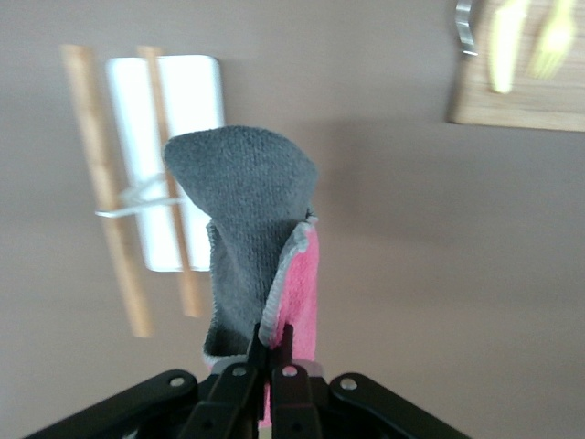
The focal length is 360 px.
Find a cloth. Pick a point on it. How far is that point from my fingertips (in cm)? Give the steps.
Where the fingertips would meet: at (273, 357), depth ≈ 16.4 cm
Cloth: at (249, 212), depth ≈ 15.1 cm
Forward = object depth - fingertip depth = 15.1 - 16.4 = -1.3 cm
Right of the fingertips ≈ -0.9 cm
Down from the fingertips ≈ -6.7 cm
Total distance = √(forward² + right² + down²) = √((-1.3)² + (-0.9)² + (-6.7)²) = 6.9 cm
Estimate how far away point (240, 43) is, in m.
0.351
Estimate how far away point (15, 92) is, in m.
0.370
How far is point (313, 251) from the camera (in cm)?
15.1
